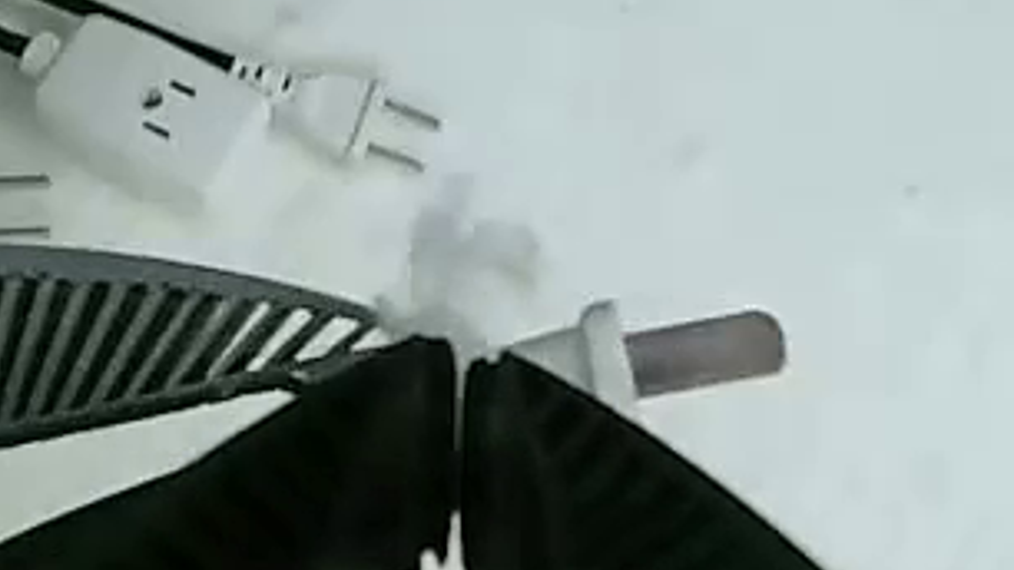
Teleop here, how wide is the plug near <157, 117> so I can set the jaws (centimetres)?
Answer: roughly 3.3 cm
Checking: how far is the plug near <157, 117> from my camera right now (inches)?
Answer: roughly 13.6 in
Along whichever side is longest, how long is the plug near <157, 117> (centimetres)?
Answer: roughly 5.6 cm
